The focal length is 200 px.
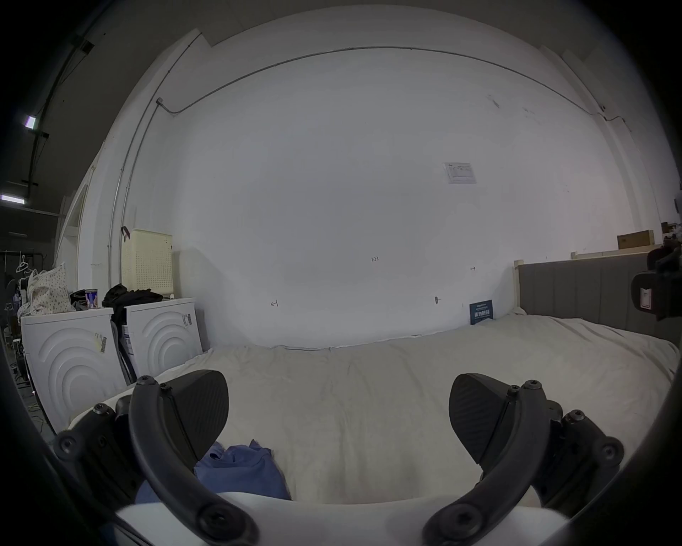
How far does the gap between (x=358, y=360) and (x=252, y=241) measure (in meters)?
0.983

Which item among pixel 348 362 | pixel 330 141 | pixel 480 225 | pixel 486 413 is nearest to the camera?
pixel 486 413

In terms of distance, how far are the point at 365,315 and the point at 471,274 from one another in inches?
27.93

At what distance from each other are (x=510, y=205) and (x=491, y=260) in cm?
45.6

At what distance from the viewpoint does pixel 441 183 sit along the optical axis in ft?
3.671

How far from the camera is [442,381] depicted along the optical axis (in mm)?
525

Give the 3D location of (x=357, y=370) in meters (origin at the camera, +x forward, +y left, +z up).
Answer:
(0.720, -0.060, -0.371)

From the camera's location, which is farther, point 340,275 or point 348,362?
point 340,275

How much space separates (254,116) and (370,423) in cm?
206.3

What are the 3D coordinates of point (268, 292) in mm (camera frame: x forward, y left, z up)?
(1229, 466, -118)

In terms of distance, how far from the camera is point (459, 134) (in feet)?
3.606

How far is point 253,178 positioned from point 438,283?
1420 millimetres

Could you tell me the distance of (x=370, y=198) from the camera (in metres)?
1.168

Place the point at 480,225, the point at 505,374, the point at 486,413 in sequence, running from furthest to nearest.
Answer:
the point at 480,225 → the point at 505,374 → the point at 486,413

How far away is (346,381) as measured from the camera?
64.3cm

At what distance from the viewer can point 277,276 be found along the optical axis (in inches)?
48.17

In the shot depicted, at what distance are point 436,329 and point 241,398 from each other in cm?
106.9

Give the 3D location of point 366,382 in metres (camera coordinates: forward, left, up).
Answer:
(0.614, -0.084, -0.364)

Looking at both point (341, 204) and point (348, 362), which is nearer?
point (348, 362)

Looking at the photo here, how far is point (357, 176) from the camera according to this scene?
1177mm

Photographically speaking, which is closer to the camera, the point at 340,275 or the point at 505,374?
the point at 505,374

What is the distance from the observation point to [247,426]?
0.390 metres

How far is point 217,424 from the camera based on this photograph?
6.2cm
